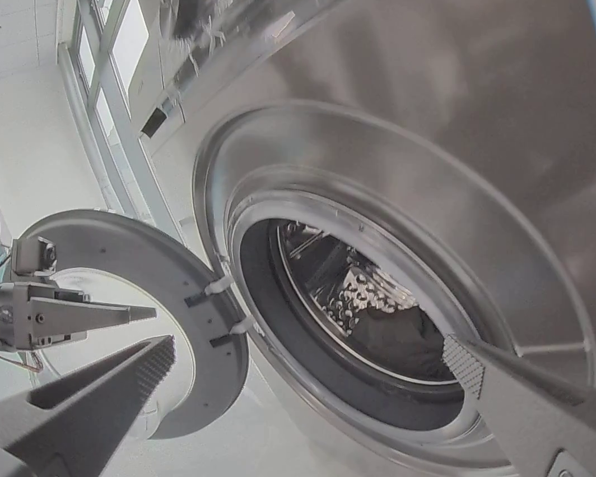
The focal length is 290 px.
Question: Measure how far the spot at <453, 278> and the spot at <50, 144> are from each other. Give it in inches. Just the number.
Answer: 166.4

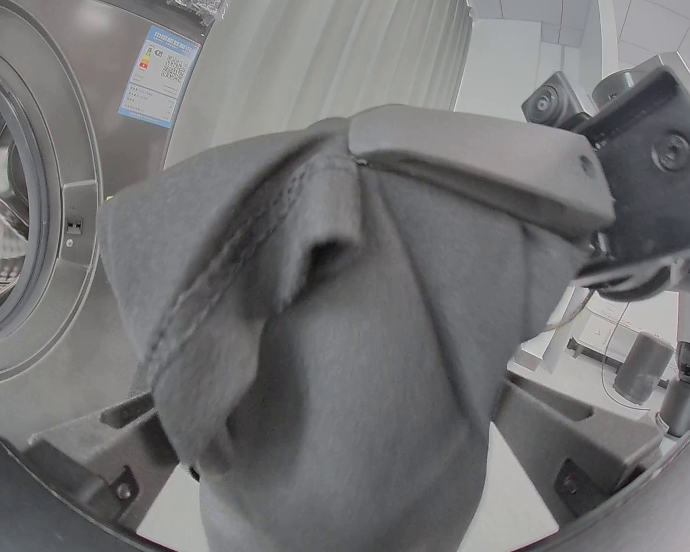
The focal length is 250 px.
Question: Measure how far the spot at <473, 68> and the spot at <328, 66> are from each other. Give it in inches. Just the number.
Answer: 77.1

